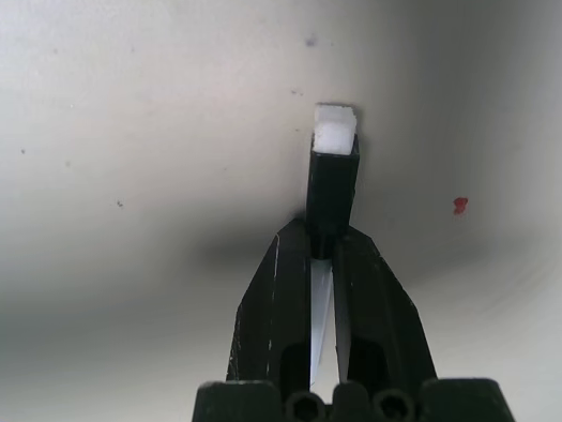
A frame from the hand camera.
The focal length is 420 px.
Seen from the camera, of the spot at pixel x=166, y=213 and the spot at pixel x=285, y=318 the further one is the spot at pixel x=166, y=213.
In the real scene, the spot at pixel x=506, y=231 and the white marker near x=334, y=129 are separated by 6.6 cm, point to point.
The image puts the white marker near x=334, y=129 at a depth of 9.7 cm.
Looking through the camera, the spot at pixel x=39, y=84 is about 8.8 cm away.
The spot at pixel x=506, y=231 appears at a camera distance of 12.5 cm.
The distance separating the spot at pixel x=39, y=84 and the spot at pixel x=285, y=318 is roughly 7.1 cm.
